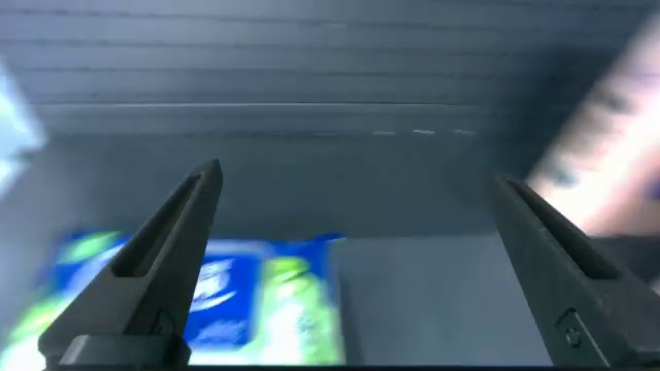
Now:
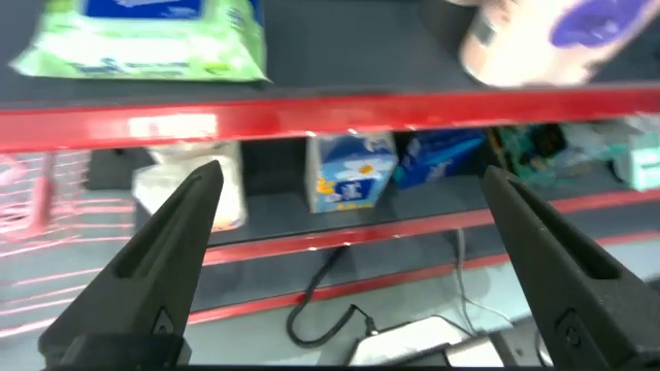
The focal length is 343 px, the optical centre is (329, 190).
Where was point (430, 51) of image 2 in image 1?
hidden
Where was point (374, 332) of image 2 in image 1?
out of view
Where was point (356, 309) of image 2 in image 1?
out of view
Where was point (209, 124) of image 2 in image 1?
out of view
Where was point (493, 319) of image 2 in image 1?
out of view
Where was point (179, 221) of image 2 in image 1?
on the gripper
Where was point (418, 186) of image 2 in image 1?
out of view
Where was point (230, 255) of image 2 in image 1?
out of view
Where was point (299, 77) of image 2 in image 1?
out of view
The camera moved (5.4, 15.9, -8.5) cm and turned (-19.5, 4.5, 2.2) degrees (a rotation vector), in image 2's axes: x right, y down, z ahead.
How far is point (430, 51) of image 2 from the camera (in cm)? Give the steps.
In image 1: hidden, so can't triangulate
Estimated depth ~ 39.0 cm
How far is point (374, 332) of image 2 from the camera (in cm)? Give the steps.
In image 1: out of view, so can't triangulate
Estimated depth ~ 95.4 cm
